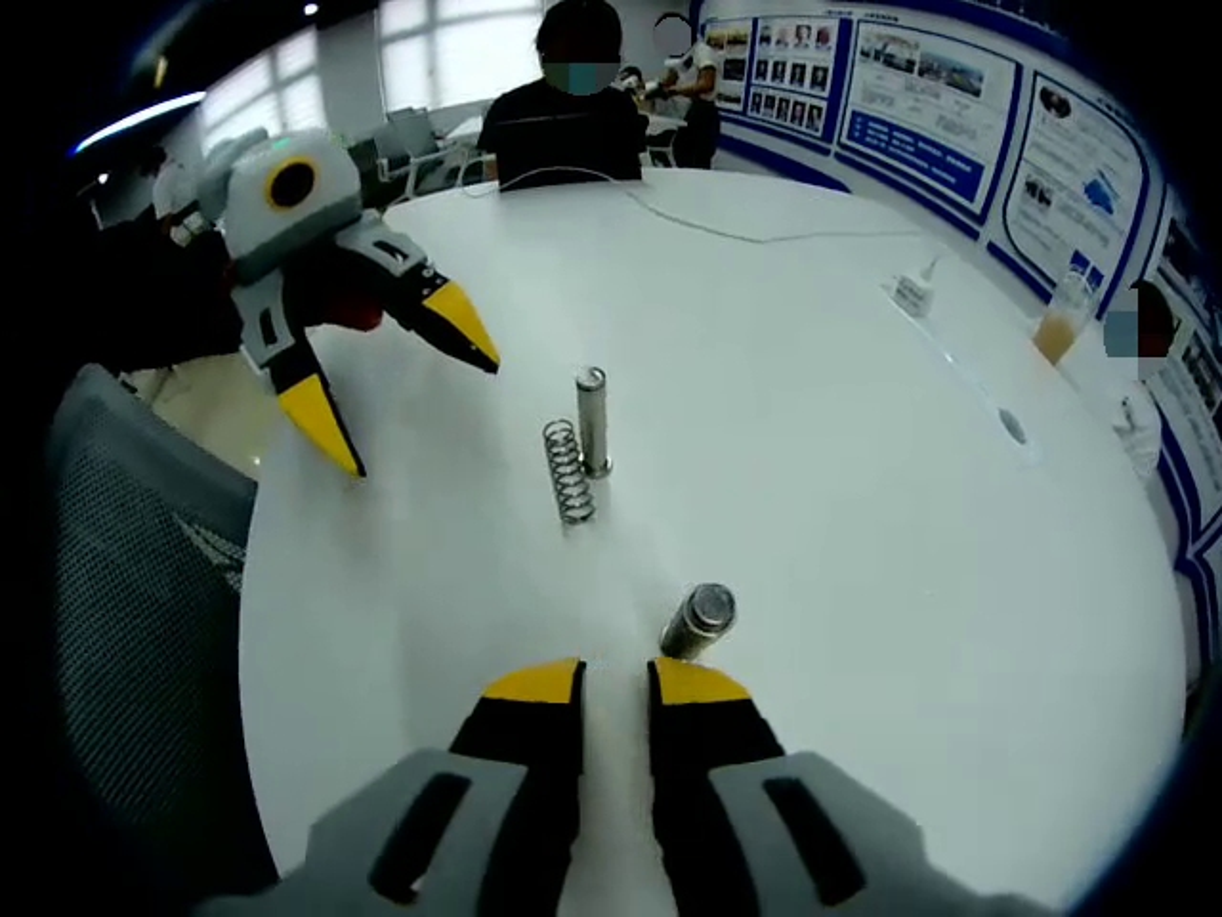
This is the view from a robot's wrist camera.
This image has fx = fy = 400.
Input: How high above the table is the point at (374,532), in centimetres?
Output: Its height is 0.0 cm.
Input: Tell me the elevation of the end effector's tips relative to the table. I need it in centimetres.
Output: The drop is 2.1 cm.
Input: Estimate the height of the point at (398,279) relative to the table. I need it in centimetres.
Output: Its height is 8.5 cm.
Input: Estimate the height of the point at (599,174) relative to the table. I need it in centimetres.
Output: Its height is 1.8 cm.
